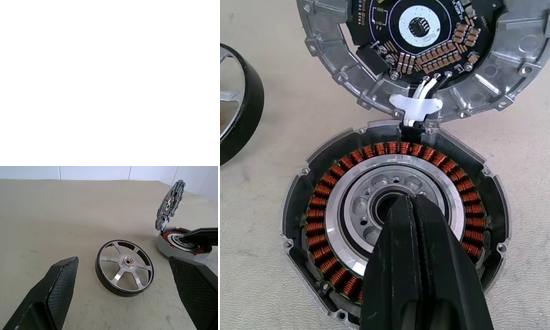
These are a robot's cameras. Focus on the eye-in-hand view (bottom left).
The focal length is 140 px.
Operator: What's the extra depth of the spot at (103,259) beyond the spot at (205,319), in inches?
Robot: 4.9 inches
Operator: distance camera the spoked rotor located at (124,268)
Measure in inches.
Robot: 7.2 inches
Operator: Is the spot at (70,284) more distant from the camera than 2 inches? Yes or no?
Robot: yes
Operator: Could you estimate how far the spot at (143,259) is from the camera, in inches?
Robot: 8.5 inches
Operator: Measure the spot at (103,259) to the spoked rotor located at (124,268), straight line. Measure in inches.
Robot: 1.2 inches
